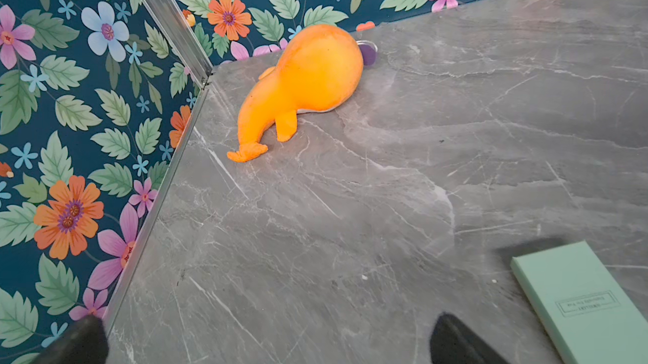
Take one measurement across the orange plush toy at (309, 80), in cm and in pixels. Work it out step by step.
True span ≈ 22.1 cm
Endpoints: (238, 161), (350, 35)
Span in pixels = √((350 - 238)² + (161 - 35)²) = 169 px
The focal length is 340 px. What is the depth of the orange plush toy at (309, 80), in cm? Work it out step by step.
Distance = focal length · true span / span in pixels = 340 · 22.1 / 169 = 44.5 cm
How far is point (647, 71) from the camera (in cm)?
34.2
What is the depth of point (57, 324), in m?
0.418
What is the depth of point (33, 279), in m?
0.404
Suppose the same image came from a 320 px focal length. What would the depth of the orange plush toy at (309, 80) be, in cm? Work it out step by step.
Distance = focal length · true span / span in pixels = 320 · 22.1 / 169 = 41.8 cm
